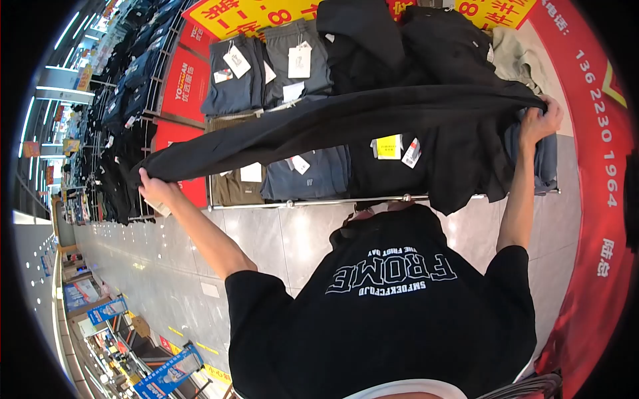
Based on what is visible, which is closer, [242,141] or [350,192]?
[242,141]

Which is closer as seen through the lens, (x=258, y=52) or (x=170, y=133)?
(x=258, y=52)

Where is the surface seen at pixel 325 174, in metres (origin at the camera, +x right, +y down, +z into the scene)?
(-0.005, -0.085, 0.646)

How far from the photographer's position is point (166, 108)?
1055 mm

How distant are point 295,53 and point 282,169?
0.432 meters

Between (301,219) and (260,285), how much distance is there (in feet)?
3.750

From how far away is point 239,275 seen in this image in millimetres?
344

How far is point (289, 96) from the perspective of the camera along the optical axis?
0.611 metres

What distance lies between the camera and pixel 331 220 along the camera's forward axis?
1.465 m

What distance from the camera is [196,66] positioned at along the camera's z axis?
124.0 centimetres

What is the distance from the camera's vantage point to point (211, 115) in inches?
26.20

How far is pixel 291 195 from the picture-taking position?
665 mm

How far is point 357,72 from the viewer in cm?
51.1

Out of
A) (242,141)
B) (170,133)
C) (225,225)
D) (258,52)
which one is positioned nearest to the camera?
(242,141)

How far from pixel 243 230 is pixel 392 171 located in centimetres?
141.5

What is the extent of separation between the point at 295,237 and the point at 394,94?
1.354 meters

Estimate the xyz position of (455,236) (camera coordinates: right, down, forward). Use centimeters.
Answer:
(92.2, 25.4, 125.6)

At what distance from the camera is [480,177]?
1.507ft

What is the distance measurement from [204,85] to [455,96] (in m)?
1.924

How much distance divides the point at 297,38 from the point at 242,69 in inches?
9.18

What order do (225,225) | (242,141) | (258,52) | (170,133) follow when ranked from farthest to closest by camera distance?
1. (225,225)
2. (170,133)
3. (258,52)
4. (242,141)

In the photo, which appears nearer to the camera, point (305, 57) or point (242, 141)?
point (242, 141)

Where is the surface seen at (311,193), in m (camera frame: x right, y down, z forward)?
(-0.051, -0.025, 0.664)
